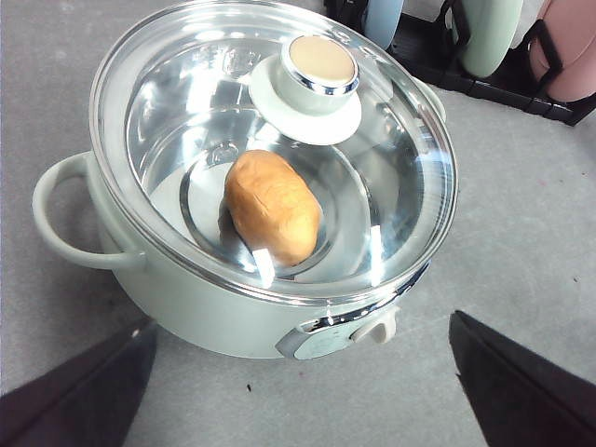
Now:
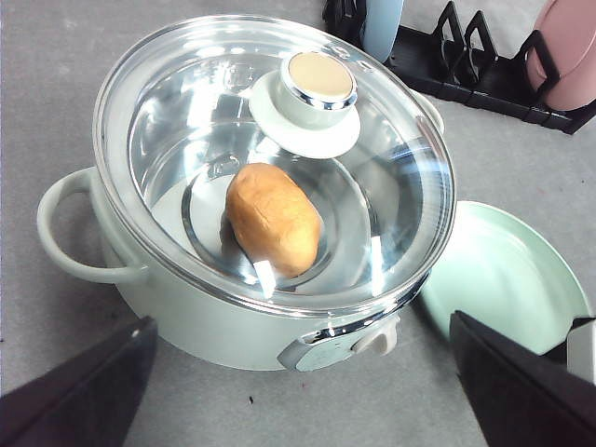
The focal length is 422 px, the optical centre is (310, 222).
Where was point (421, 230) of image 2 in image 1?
[421, 220]
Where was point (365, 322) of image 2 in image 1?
[364, 311]
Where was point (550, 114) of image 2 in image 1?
[552, 105]
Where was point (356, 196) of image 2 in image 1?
[356, 184]
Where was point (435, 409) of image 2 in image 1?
[432, 398]
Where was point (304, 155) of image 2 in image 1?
[305, 141]
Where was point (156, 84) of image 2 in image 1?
[154, 67]
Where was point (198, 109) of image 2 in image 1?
[197, 94]
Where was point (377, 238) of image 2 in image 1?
[377, 227]
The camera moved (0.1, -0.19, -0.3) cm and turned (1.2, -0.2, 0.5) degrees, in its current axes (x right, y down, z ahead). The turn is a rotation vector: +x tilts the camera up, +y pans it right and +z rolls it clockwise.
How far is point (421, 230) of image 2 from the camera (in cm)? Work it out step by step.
In image 1: (421, 220)
Lens distortion: small
Corrected for the turn = (421, 220) rotated by (-1.2, 0.2, -0.5) degrees = (423, 228)
Shift in x = 423 - 421 = 2 px, too small to triangulate
Estimated depth ≈ 29.8 cm
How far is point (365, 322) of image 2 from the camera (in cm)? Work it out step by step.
In image 1: (364, 311)
Lens distortion: small
Corrected for the turn = (364, 311) rotated by (-1.2, 0.2, -0.5) degrees = (367, 320)
Shift in x = 367 - 365 = 2 px, too small to triangulate
Estimated depth ≈ 25.0 cm
